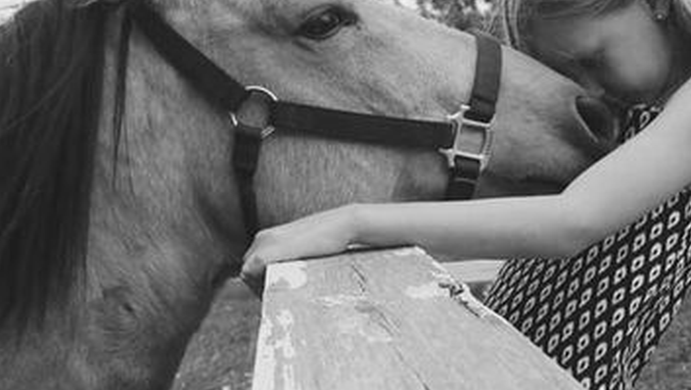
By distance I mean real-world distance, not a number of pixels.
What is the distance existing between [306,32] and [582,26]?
0.66 m

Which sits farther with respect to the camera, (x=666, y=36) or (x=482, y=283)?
(x=482, y=283)

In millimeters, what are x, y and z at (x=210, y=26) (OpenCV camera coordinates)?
(-293, -370, 1828)

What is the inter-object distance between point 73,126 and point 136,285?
35cm

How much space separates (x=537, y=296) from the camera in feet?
6.56

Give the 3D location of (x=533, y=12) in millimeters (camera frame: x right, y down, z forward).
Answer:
(467, -453, 1997)

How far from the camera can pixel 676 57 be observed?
1.95m

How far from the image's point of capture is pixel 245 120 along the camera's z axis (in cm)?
181

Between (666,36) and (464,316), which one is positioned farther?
(666,36)

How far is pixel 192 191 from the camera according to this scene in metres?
1.82

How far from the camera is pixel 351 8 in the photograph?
6.17ft

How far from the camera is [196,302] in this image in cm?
186

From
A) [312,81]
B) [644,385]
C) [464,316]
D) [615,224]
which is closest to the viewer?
[464,316]

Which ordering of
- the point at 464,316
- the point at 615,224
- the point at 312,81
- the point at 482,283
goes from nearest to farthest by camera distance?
the point at 464,316
the point at 615,224
the point at 312,81
the point at 482,283

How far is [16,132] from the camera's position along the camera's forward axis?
1.73 meters

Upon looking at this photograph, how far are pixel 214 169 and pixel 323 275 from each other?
1.97ft

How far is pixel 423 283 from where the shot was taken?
1158 millimetres

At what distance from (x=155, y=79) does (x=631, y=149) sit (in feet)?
3.30

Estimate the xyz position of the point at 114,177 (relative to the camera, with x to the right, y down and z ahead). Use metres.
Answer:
(-0.47, -0.04, 1.77)

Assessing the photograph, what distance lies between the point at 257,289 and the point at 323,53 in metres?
0.58

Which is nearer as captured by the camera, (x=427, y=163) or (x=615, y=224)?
(x=615, y=224)

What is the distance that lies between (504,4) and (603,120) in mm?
406

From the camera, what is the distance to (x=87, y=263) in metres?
1.75
